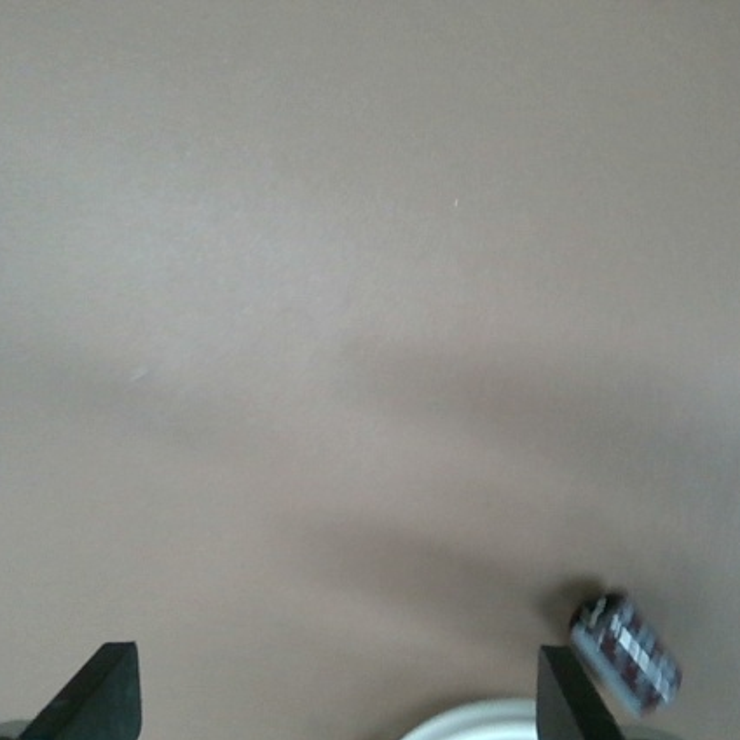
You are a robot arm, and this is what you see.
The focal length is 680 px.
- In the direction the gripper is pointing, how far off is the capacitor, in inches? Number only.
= 5
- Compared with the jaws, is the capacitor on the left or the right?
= right
